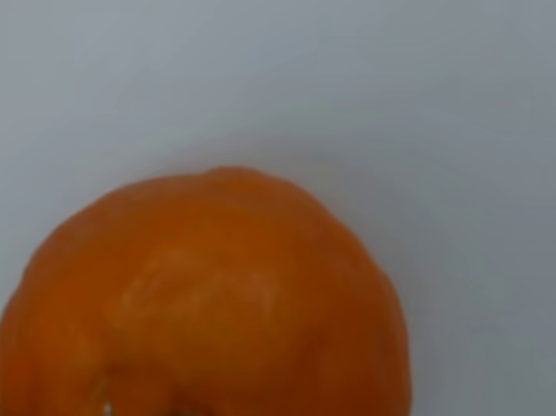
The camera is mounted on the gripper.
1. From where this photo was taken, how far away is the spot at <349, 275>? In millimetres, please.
around 125 mm
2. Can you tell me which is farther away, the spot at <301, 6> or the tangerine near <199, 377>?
the spot at <301, 6>
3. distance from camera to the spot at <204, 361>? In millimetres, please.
around 107 mm
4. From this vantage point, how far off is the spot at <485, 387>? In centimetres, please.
around 18.2 cm
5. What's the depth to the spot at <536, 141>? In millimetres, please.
around 168 mm
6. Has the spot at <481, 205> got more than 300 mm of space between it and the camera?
no
